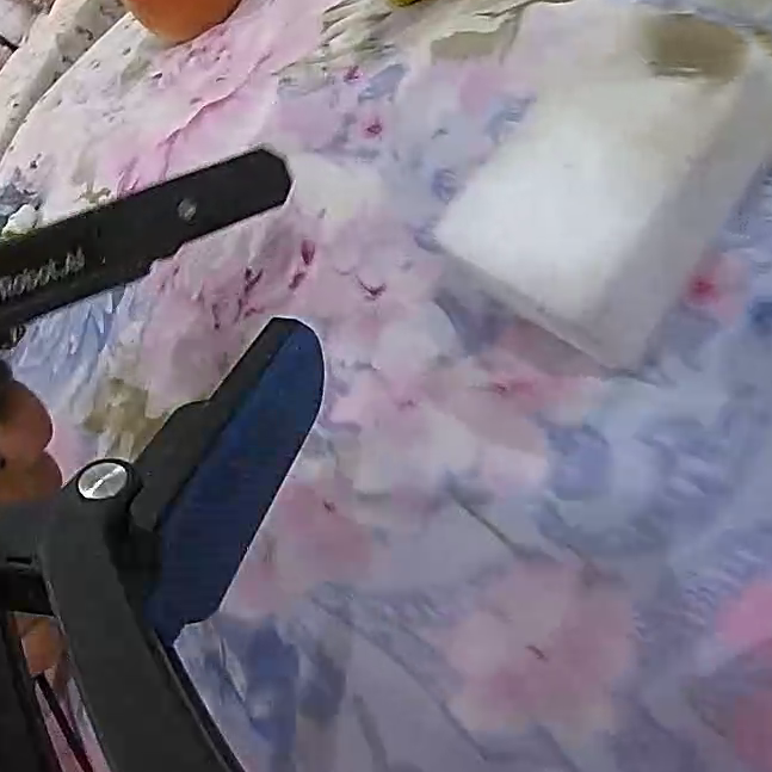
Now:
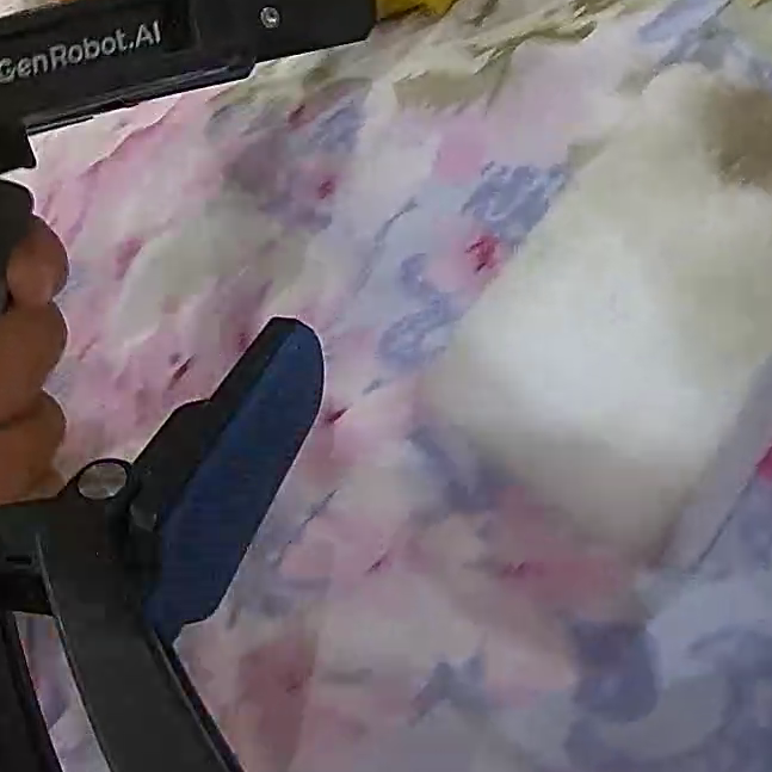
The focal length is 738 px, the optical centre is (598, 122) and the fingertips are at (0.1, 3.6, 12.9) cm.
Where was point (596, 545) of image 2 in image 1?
[567, 358]
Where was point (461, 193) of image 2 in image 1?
[480, 121]
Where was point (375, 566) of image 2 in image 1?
[403, 402]
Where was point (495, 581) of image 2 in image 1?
[493, 400]
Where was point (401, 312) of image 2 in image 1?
[432, 211]
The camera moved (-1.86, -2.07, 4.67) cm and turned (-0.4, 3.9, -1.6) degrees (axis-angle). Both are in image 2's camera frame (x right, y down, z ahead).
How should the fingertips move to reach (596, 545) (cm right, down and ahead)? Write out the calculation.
Same point in image 1: (567, 358)
Lens distortion: too large to triangulate
Depth ≈ 11.3 cm
Right of the camera ≈ 0.0 cm
Down from the camera ≈ 7.4 cm
Offset = (right, down, depth) − fingertips = (0.0, 7.4, 11.3) − (0.1, 3.6, 12.9) = (-0.1, 3.8, -1.6) cm
Between the fingers? no
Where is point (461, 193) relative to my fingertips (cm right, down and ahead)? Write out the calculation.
Same point in image 1: (480, 121)
Lens distortion: small
Corrected for the turn = (480, 121) rotated by (0.4, -3.9, 1.6) degrees = (428, 112)
Parallax in y = 112 − 193 = -81 px
Pixels from centre = 112 − 122 = -10 px
Depth = (focal length × move down − pixels from centre × move ahead) / parallax = (738 × (-2.07) − (-10) × 4.67) / (-81) = (-1527.66 − (-46.7)) / (-81) = -1480.96 / (-81) = 18.3 cm
Right of the camera = (x − centre x) × depth / focal length = (461 − 598) × 18.3 / 738 = -3.4 cm
Down from the camera = (y − centre y) × depth / focal length = (193 − 122) × 18.3 / 738 = 1.8 cm
Offset = (right, down, depth) − fingertips = (-3.4, 1.8, 18.3) − (0.1, 3.6, 12.9) = (-3.5, -1.8, 5.4) cm
Between the fingers? no
